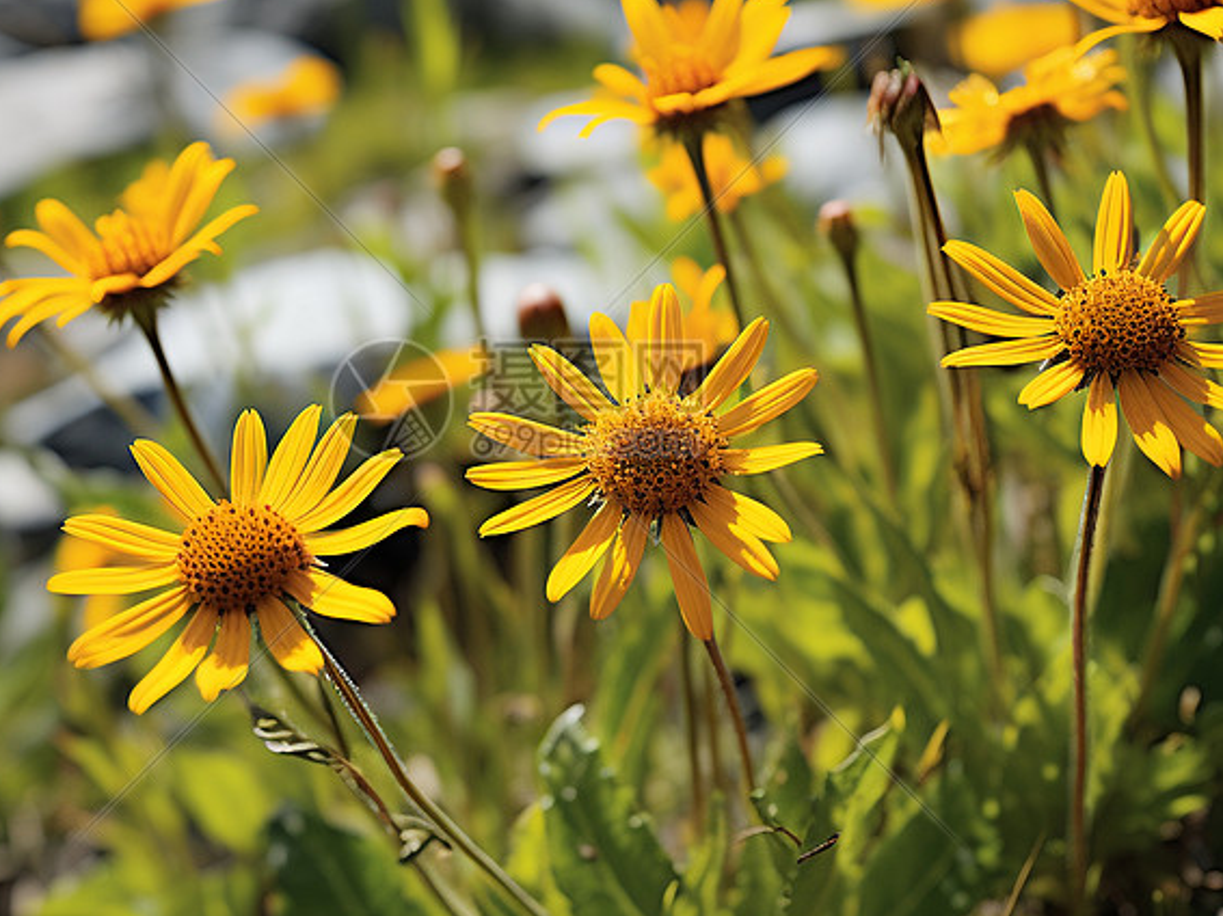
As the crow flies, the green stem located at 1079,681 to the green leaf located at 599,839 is 8.6cm.
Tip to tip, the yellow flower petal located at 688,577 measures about 1.8cm.
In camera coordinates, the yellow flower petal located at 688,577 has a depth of 21.7cm.
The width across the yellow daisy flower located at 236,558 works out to 5.7cm.
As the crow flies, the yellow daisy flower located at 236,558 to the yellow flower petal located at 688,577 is 6.8cm.
